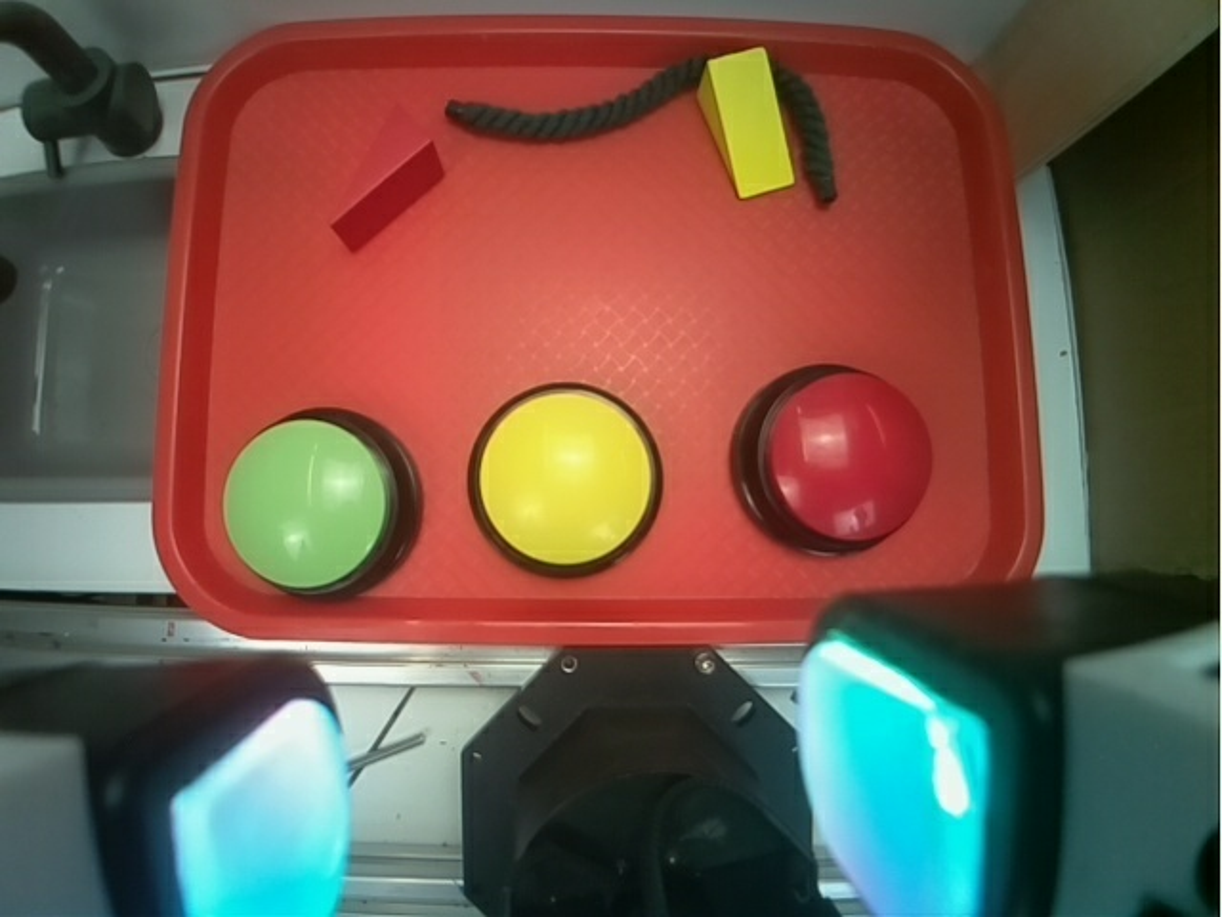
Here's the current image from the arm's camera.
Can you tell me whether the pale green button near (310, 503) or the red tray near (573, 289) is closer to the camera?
The pale green button

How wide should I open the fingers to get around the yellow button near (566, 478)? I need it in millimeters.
80 mm

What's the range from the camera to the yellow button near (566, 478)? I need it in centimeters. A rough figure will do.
26 cm

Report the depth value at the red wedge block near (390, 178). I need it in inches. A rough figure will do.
11 in

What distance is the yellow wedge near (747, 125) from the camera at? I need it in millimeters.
293 mm

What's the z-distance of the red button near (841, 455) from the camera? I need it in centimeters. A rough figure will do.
27 cm

